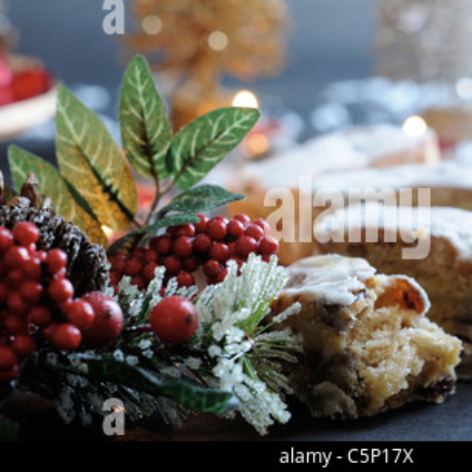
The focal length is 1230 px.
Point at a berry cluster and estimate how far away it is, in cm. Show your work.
Location: (196, 250)
Edges: (111, 270), (272, 236)
Span in the image = √((272 - 111)² + (270 - 236)²) = 165 px
Actual span ≈ 4.7 cm
Depth = focal length · actual span / span in the image = 1230 · 4.7 / 165 = 35.0 cm
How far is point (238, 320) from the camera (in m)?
0.317
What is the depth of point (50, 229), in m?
0.311
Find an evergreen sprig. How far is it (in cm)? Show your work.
Location: (141, 151)
Edges: (14, 182), (252, 127)
Span in the image = √((252 - 14)² + (182 - 127)²) = 244 px
Actual span ≈ 7.2 cm
Depth = focal length · actual span / span in the image = 1230 · 7.2 / 244 = 36.3 cm
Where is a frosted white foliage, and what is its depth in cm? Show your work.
Location: (246, 335)
Edges: (235, 262), (259, 432)
Span in the image = √((259 - 235)² + (432 - 262)²) = 172 px
Actual span ≈ 4.4 cm
Depth = focal length · actual span / span in the image = 1230 · 4.4 / 172 = 31.5 cm
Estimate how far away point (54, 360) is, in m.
0.310
